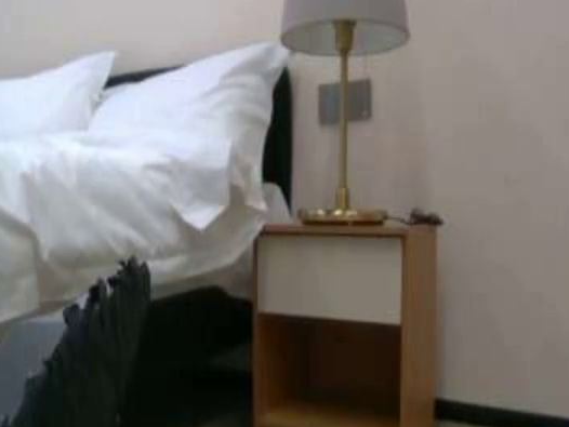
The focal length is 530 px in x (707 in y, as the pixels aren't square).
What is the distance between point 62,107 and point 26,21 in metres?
0.614

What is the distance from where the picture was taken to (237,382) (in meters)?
1.750

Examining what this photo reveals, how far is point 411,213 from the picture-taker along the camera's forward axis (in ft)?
4.701

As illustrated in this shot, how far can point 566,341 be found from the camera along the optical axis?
131.2cm

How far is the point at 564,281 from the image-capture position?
4.328ft

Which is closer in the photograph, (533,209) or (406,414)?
(406,414)

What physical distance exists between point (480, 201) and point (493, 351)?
12.45 inches

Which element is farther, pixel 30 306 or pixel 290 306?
pixel 290 306

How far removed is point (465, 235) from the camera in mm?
1450

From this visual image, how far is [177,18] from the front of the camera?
75.73 inches

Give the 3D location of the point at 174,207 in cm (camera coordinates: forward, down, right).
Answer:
(109.4, -0.7, -22.0)

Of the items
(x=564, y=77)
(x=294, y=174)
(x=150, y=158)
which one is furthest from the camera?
(x=294, y=174)

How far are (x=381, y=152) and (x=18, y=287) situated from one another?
106.3cm

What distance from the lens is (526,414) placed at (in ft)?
4.435

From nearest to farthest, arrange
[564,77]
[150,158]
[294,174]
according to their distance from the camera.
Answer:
[150,158] → [564,77] → [294,174]

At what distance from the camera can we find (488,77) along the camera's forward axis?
1.433m

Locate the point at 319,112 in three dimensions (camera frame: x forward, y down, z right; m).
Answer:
(1.670, -0.232, 0.114)

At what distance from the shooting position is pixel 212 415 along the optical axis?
153.3 cm

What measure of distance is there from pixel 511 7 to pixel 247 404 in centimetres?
114.6

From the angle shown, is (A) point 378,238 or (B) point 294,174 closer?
(A) point 378,238

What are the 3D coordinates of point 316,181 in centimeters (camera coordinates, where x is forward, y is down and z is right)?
(167.4, -7.4, 10.5)

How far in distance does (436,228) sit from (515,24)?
1.499 ft

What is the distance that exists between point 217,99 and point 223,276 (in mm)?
429
